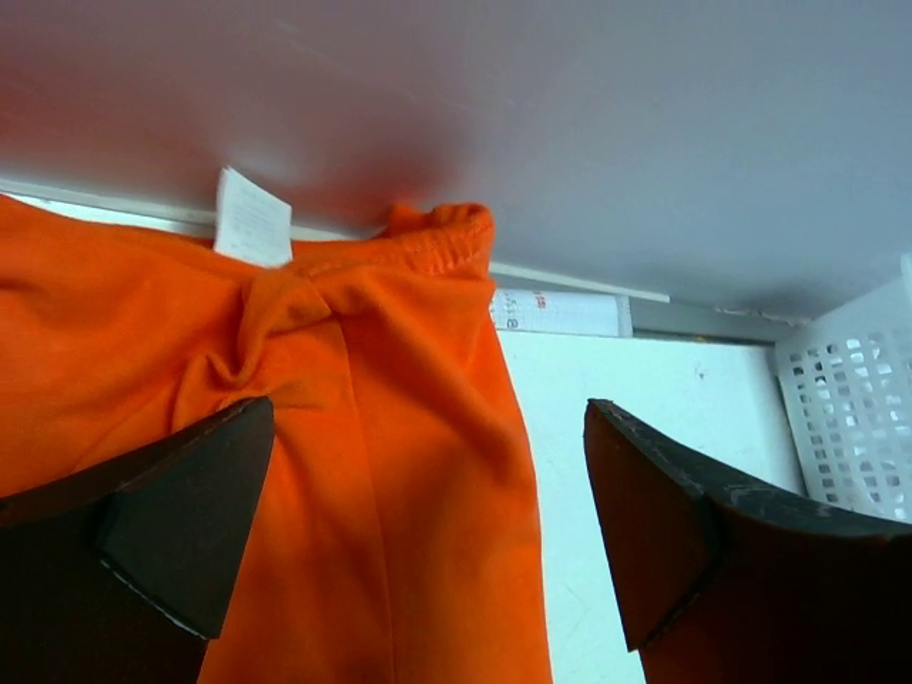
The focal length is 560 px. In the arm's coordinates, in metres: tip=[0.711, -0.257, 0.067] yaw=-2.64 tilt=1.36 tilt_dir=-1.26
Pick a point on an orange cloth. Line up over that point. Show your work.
Orange cloth: pixel (391, 569)
Going straight down, the gripper lands at: (369, 428)
Error right in the image ≈ 0.014 m
Error up in the image ≈ -0.039 m
Image right, in the arm's axes = (cos(yaw), sin(yaw)) = (cos(-2.64), sin(-2.64)) = (-0.877, -0.481)
Image up, in the arm's axes = (-sin(yaw), cos(yaw)) = (0.481, -0.877)
Move = error right × image right + error up × image up = 0.014 × (-0.877, -0.481) + (-0.039) × (0.481, -0.877) = (-0.031, 0.027) m
Target = tip + move = (0.711, -0.257) + (-0.031, 0.027) = (0.680, -0.230) m
Length of the move = √((-0.031)² + 0.027²) = 0.041 m
Lined up already (within 0.02 m)? 0.041 ≥ 0.02, so no
